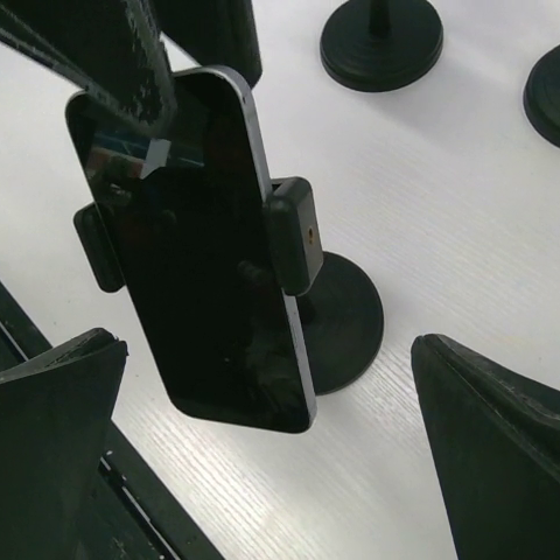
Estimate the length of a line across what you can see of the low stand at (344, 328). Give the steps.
True size ≈ 10.1 cm
Opposite edges: (329, 252), (354, 379)
Size in the image = √((354 - 329)² + (379 - 252)²) = 129 px
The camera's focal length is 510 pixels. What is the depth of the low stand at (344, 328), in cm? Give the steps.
Depth = focal length × true size / size in the image = 510 × 10.1 / 129 = 39.9 cm
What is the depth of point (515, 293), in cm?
36.6
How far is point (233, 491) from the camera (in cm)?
35.9
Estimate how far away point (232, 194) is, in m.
0.16
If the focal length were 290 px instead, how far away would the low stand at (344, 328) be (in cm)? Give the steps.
Depth = focal length × true size / size in the image = 290 × 10.1 / 129 = 22.7 cm
